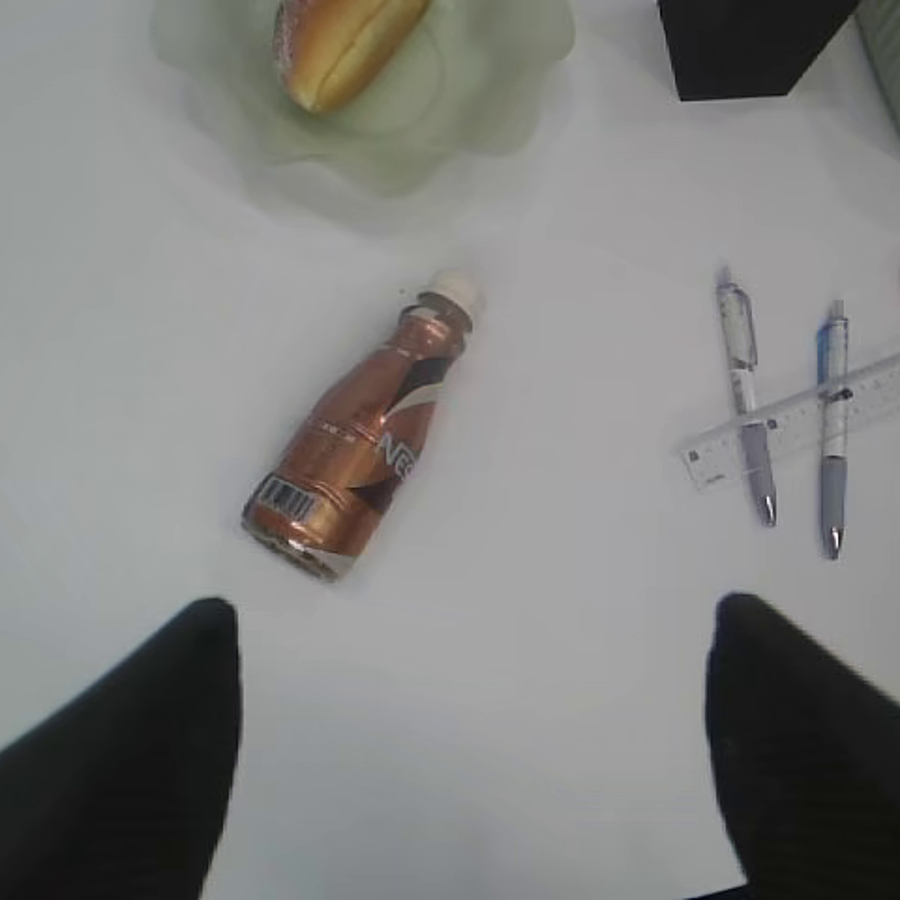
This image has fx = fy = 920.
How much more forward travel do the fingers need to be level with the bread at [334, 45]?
~41 centimetres.
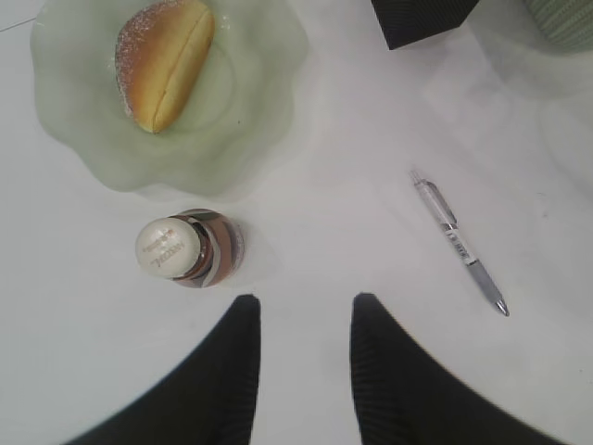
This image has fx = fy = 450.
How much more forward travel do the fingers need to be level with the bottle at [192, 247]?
~12 centimetres.
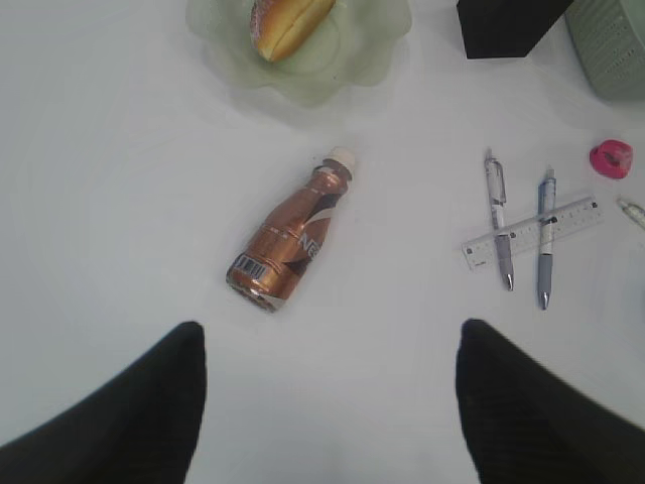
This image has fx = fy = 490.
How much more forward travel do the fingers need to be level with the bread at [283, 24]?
~41 centimetres.
